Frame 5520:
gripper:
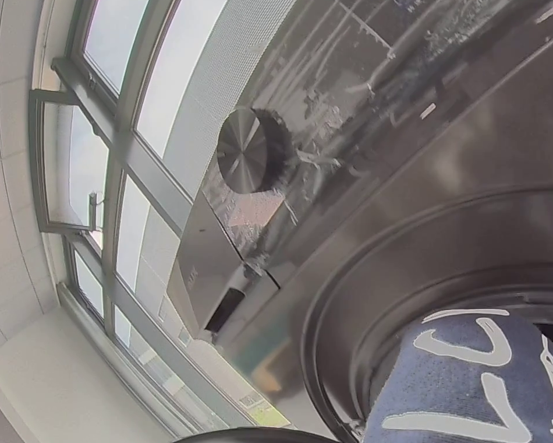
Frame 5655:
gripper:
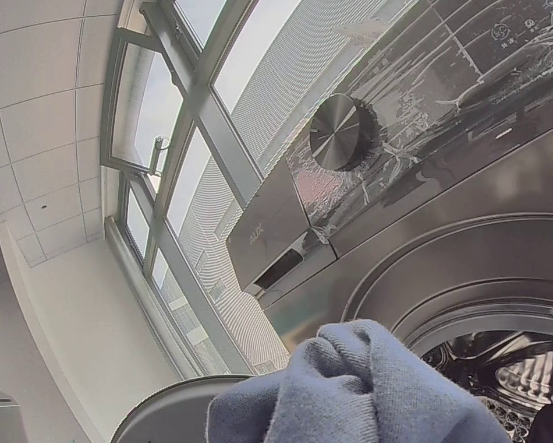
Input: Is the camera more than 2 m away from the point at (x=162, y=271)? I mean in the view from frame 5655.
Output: yes
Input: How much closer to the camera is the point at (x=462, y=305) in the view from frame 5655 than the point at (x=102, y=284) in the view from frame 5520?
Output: 2.47 m
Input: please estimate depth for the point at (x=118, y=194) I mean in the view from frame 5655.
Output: 3.76 m
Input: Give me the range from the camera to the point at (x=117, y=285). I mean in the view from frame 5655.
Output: 3.77 m
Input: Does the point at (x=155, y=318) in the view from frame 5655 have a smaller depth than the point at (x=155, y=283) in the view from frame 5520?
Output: no
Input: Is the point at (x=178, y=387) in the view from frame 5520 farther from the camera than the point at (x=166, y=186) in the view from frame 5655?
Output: yes
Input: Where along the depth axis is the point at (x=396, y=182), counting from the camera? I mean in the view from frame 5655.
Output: 0.21 m
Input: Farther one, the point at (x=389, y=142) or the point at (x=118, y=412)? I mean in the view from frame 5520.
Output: the point at (x=118, y=412)
